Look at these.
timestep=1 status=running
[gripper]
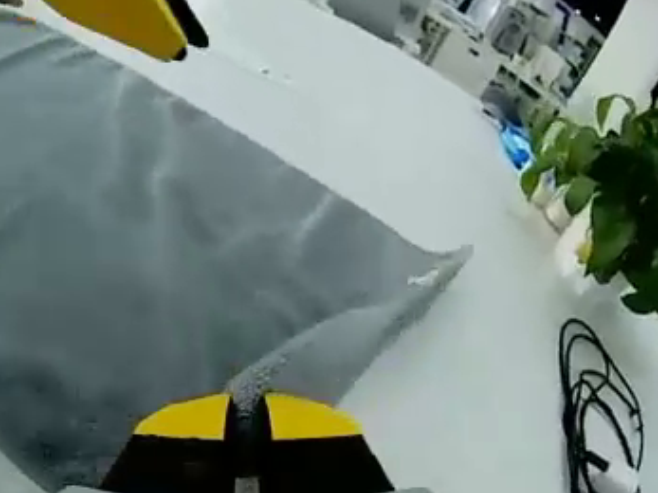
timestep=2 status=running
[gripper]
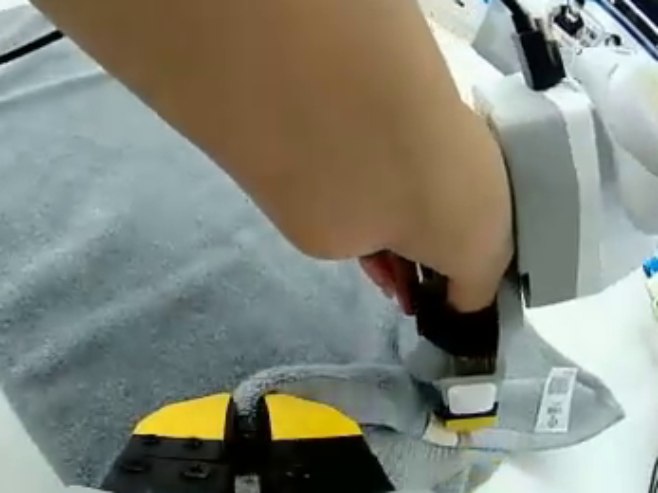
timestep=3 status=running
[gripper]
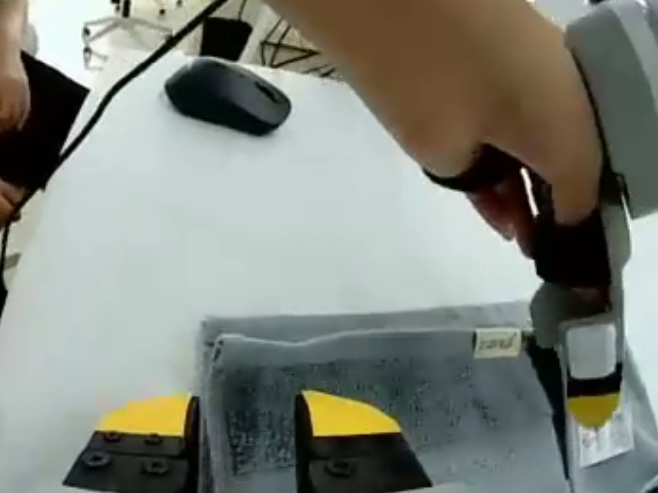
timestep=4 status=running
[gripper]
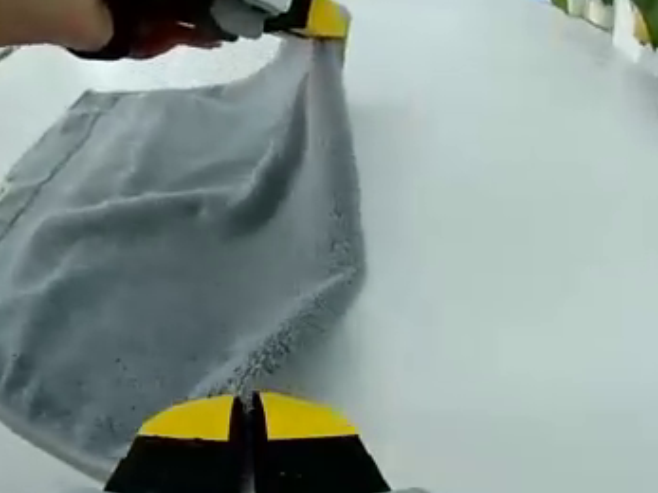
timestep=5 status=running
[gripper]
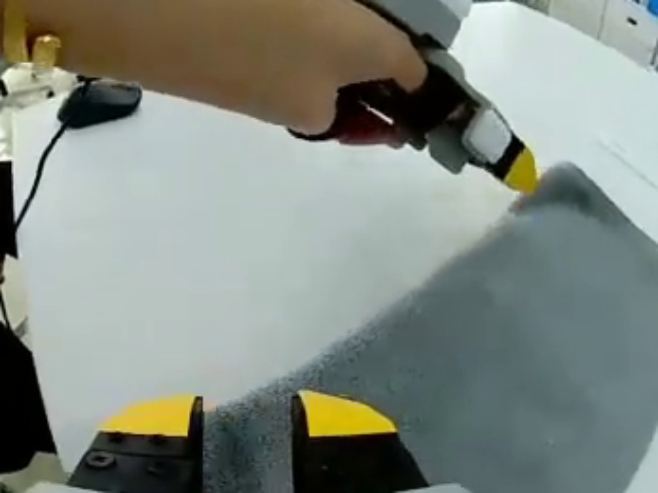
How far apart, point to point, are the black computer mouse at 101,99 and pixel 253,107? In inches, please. 11.9 in.
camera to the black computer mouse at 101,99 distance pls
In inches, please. 13.6 in.
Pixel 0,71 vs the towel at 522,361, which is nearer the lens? The towel at 522,361.
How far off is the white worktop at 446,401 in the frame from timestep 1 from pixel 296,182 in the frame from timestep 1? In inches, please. 9.3 in.
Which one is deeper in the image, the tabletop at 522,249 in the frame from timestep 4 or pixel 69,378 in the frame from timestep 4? The tabletop at 522,249 in the frame from timestep 4.
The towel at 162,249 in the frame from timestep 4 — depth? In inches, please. 9.5 in.
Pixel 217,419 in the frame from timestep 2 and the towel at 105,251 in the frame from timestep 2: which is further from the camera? The towel at 105,251 in the frame from timestep 2.
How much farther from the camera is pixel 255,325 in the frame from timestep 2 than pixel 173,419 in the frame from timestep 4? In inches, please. 4.7 in.
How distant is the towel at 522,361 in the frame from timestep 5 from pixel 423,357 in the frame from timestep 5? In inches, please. 2.6 in.
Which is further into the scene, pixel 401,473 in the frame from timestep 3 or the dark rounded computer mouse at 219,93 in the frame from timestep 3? The dark rounded computer mouse at 219,93 in the frame from timestep 3.
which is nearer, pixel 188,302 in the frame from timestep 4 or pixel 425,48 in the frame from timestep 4 Pixel 188,302 in the frame from timestep 4.
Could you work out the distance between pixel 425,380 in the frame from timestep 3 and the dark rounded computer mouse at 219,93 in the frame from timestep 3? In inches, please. 9.2 in.
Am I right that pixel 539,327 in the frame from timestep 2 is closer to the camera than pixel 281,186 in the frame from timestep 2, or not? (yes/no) No.
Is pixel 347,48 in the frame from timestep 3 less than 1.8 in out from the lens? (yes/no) No.
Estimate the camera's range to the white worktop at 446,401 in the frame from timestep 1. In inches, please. 11.5 in.
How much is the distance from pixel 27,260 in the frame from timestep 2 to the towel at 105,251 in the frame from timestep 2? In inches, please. 1.7 in.
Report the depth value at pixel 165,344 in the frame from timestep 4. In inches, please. 7.9 in.
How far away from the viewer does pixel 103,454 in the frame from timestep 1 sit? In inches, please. 6.3 in.
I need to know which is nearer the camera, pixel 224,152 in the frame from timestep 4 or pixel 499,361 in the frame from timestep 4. Pixel 499,361 in the frame from timestep 4.
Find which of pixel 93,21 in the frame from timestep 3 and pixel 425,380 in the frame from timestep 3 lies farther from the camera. Pixel 93,21 in the frame from timestep 3.
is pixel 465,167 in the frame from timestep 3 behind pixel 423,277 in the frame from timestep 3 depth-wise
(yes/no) No.
